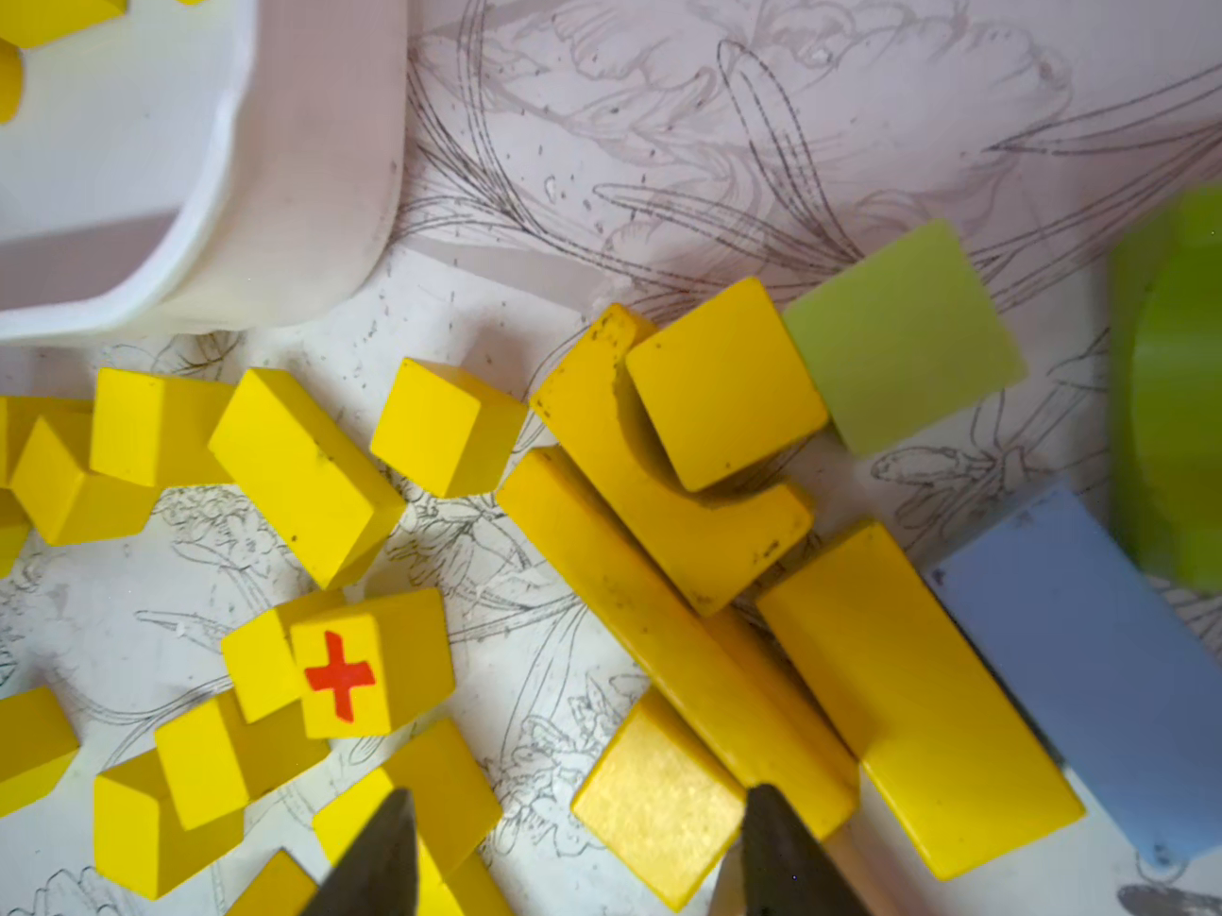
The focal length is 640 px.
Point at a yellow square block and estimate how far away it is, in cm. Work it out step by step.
Position in the image: (655, 798)
Opposite edges: (613, 853), (711, 752)
Span in pixels = √((711 − 613)² + (853 − 752)²) = 141 px
True span ≈ 3.0 cm
Depth = focal length × true span ÷ span in pixels = 640 × 3.0 ÷ 141 = 13.6 cm
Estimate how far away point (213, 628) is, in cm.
22.0
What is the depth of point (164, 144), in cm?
21.9
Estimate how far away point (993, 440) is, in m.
0.132
